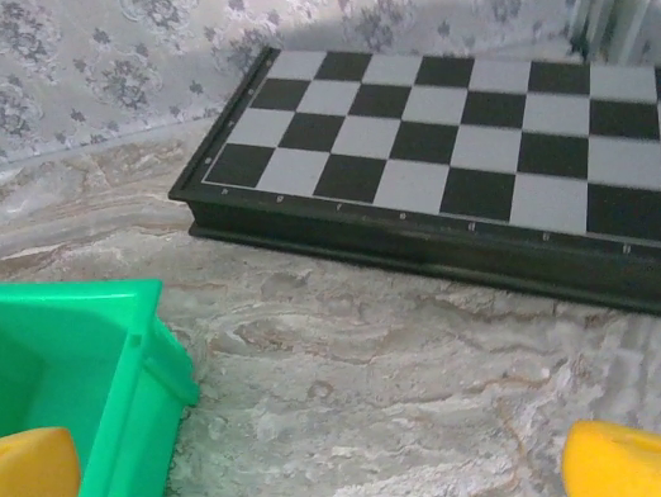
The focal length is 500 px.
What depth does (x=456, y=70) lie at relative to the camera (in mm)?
373

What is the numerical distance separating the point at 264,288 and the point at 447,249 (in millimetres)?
122

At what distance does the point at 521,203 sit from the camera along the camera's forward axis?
0.289 meters

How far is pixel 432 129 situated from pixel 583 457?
27.6 cm

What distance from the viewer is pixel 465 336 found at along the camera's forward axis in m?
0.289

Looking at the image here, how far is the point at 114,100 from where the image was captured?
0.449 meters

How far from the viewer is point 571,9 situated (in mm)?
454

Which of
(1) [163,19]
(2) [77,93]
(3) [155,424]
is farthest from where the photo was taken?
(2) [77,93]

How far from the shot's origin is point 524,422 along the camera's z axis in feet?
0.838

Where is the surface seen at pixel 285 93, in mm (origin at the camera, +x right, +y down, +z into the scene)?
(-35, -120, 385)

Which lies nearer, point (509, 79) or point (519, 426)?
point (519, 426)

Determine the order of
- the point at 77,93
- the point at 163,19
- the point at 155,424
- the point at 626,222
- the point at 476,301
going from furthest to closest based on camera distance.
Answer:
1. the point at 77,93
2. the point at 163,19
3. the point at 476,301
4. the point at 626,222
5. the point at 155,424

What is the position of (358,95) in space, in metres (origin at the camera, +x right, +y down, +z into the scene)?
(0.021, -0.113, 0.371)

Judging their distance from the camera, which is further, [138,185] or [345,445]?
[138,185]

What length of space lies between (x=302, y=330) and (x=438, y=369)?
0.085 metres

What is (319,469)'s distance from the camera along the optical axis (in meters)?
0.255

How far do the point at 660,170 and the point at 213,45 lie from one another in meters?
0.347

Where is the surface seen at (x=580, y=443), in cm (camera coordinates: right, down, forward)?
(4.5, 3.5, 8.9)

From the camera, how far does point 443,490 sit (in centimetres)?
24.2

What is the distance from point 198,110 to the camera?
1.544 feet

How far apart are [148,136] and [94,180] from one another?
2.51 inches

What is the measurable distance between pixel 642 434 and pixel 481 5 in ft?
1.436

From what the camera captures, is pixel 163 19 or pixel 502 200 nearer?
pixel 502 200
